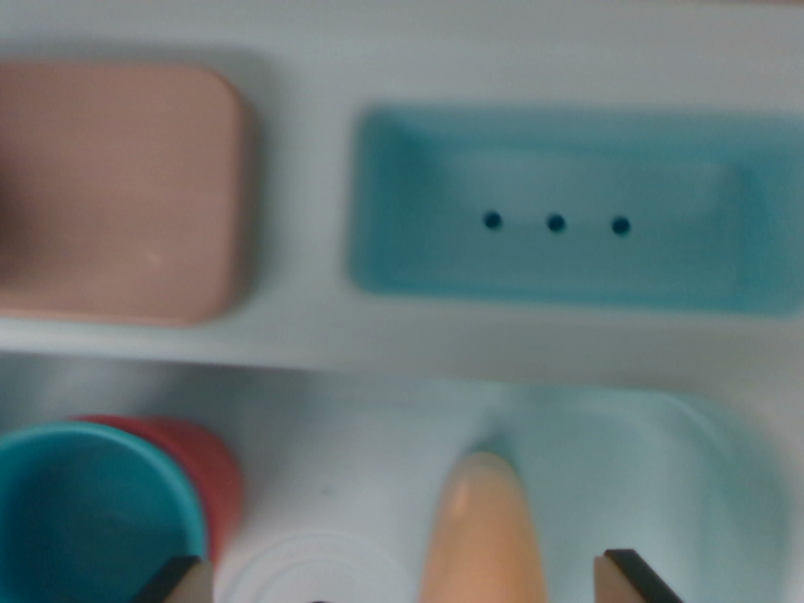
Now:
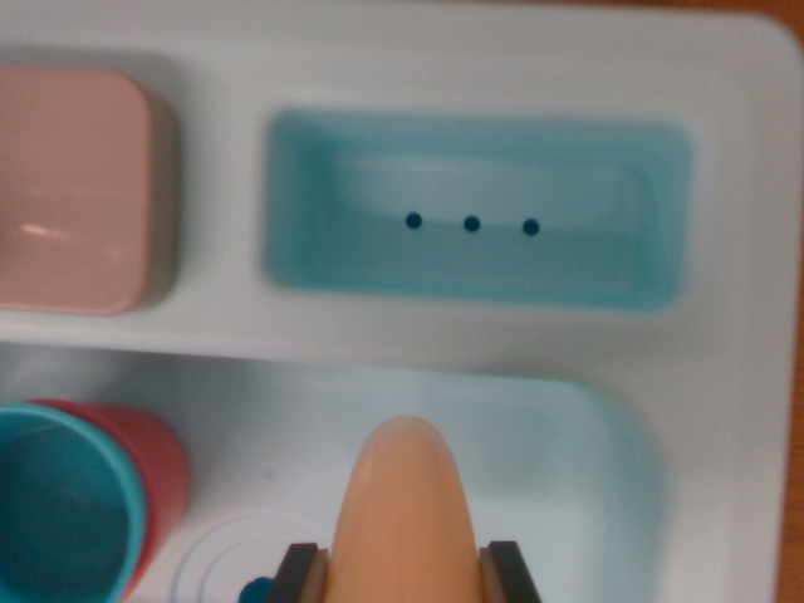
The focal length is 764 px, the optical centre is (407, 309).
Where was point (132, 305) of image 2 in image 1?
[210, 316]
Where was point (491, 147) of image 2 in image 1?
[586, 139]
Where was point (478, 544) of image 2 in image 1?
[552, 566]
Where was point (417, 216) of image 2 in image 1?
[497, 214]
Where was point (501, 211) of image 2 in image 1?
[588, 208]
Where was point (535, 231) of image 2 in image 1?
[626, 230]
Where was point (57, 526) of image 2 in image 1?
[105, 551]
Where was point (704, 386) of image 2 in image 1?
out of view
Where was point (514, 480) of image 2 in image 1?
[592, 498]
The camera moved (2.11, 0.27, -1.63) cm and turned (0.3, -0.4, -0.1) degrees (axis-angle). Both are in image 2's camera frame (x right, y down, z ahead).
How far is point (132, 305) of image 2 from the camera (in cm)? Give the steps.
Match in image 1: (210, 316)
Lens distortion: small
With the camera's turn undone = (210, 316) rotated by (-0.3, 0.4, 0.1) degrees = (216, 320)
Parallax in x = 216 - 132 = 84 px
Pixels from centre = 216 - 407 = -191 px
Depth = (focal length * move right - pixels from centre * move ahead) / parallax = (764 * 2.11 - (-191) * (-1.63)) / 84 = (1612.04 - 311.33) / 84 = 1300.71 / 84 = 15.5 cm
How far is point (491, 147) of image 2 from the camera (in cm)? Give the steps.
Match in image 1: (586, 139)
Lens distortion: small
With the camera's turn undone = (586, 139) rotated by (-0.3, 0.4, 0.1) degrees = (592, 143)
Parallax in x = 592 - 491 = 101 px
Pixels from centre = 592 - 407 = 185 px
Depth = (focal length * move right - pixels from centre * move ahead) / parallax = (764 * 2.11 - 185 * (-1.63)) / 101 = (1612.04 - (-301.55)) / 101 = 1913.59 / 101 = 18.9 cm
